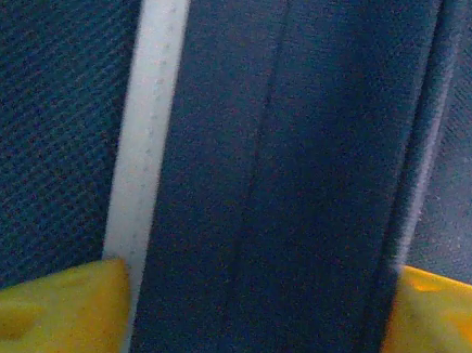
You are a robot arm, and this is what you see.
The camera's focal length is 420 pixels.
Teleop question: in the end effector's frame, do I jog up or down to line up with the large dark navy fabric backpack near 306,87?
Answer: up
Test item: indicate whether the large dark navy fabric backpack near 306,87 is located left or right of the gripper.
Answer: right
